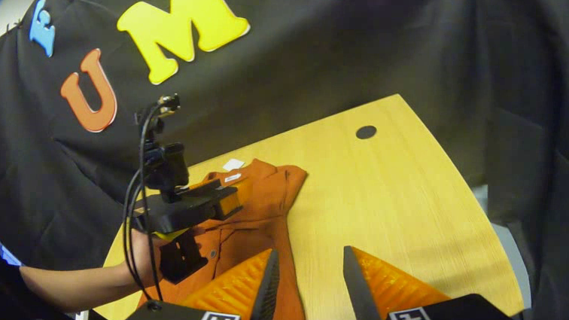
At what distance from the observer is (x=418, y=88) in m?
0.629

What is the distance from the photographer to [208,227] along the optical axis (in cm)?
56.2

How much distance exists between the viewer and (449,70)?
570 mm

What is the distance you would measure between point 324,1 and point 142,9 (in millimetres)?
523

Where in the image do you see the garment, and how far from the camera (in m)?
(263, 211), 0.512 m

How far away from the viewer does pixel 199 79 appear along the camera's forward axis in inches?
24.69

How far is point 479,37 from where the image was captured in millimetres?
467

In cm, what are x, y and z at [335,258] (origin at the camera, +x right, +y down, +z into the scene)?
(8.0, 18.6, 36.4)

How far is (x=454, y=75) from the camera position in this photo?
0.578 metres

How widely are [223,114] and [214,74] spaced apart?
145mm

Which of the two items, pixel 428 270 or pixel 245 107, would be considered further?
pixel 245 107

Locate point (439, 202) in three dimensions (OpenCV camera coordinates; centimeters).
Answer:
(25.8, 8.5, 34.3)

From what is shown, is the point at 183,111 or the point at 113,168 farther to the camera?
the point at 113,168

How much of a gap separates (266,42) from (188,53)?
221 millimetres

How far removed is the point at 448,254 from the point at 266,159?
53.7cm

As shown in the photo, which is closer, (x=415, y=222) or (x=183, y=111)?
(x=415, y=222)

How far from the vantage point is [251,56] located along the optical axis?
22.97 inches

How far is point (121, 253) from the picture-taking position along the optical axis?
0.626m
